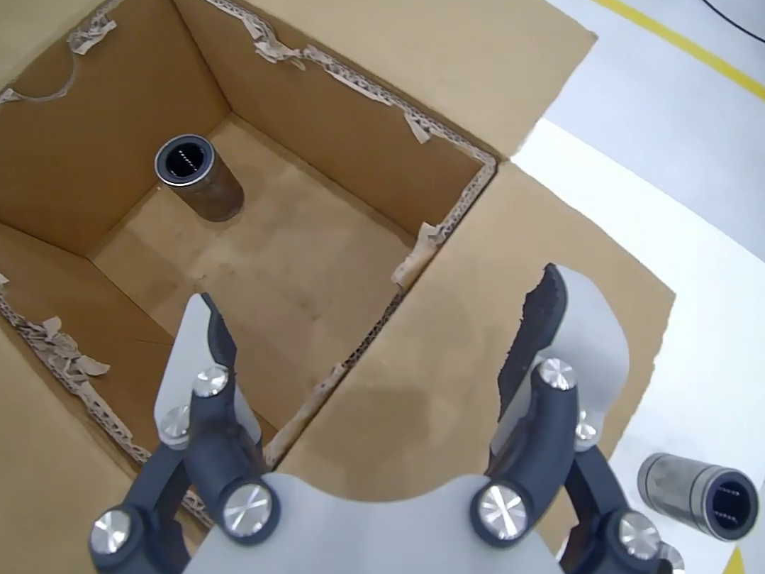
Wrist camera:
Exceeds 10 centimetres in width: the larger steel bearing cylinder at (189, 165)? no
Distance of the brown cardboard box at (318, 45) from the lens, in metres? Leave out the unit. 0.208
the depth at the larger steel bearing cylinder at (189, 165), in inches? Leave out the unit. 11.9
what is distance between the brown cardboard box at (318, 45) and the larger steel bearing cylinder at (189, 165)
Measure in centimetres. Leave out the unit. 17.2
